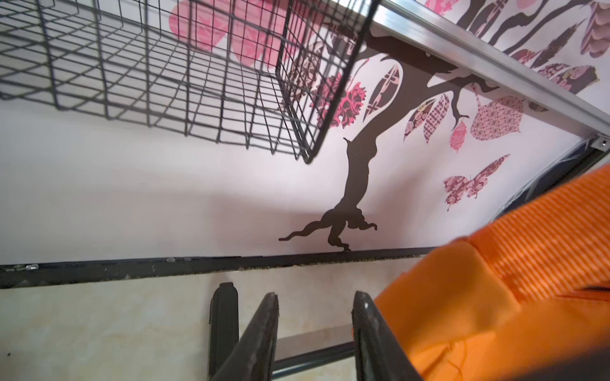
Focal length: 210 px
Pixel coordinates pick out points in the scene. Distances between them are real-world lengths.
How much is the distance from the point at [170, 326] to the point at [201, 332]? 42 mm
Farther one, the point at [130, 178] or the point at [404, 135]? the point at [404, 135]
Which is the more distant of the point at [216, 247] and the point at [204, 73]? the point at [216, 247]
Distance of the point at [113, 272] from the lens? 322 mm
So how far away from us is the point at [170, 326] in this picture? 298 mm
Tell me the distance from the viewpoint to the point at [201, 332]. 305 mm
